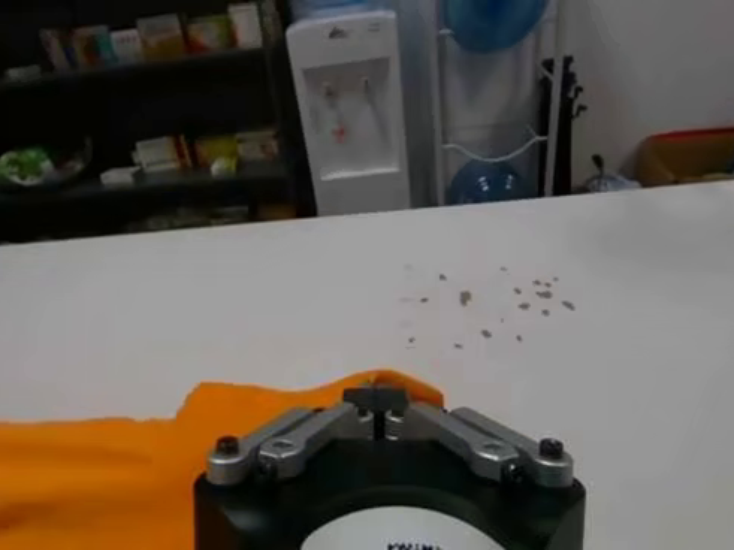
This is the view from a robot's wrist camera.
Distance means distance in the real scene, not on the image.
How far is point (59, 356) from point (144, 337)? 6cm
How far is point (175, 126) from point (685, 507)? 193cm
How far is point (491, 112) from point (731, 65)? 78cm
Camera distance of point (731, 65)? 165cm
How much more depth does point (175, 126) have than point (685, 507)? 159cm
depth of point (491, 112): 176cm
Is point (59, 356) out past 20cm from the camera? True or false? true
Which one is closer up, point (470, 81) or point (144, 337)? point (144, 337)
